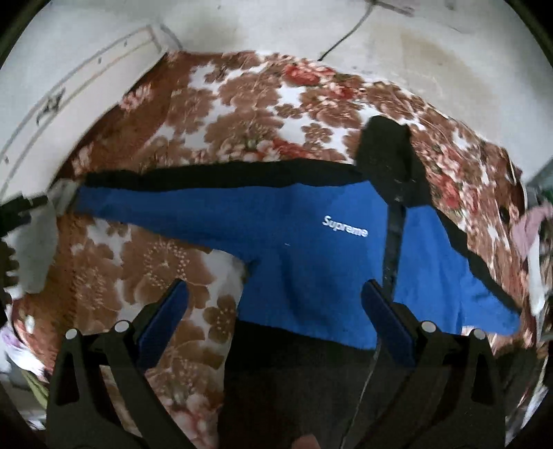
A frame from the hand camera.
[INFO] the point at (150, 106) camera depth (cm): 52.3
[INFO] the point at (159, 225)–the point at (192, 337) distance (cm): 22.7
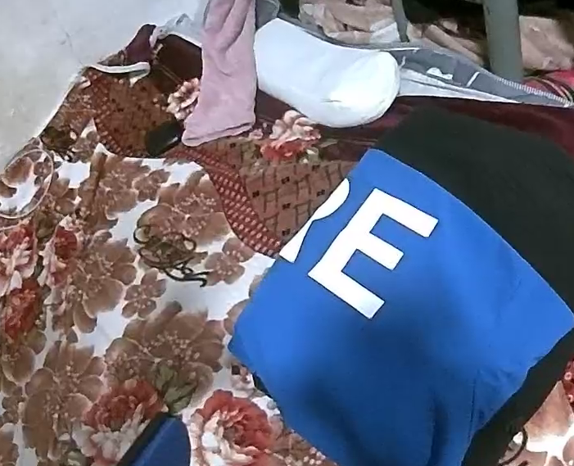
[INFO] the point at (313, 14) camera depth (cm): 95.7
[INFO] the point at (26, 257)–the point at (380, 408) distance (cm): 90.9
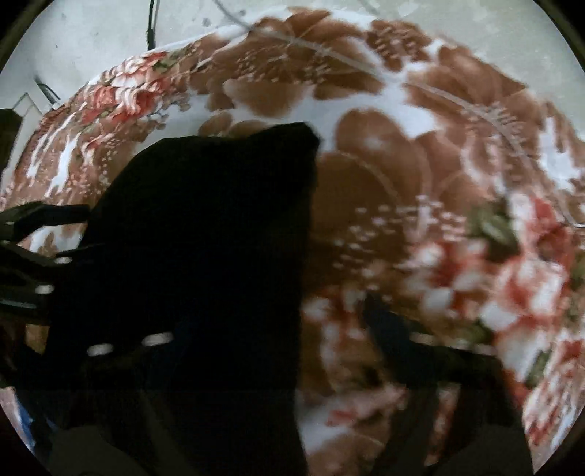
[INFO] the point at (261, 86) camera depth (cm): 16.3
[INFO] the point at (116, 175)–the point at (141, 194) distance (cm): 11.0
